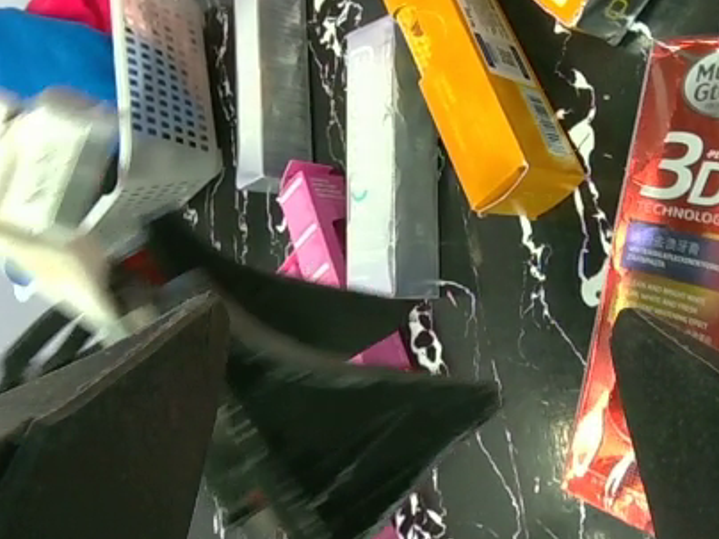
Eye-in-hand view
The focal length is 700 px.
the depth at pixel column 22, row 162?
20.1 cm
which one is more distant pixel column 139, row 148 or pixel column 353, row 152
pixel column 139, row 148
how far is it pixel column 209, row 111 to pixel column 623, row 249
46.7 cm
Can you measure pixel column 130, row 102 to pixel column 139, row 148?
4.0 cm
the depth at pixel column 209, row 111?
65.1 cm
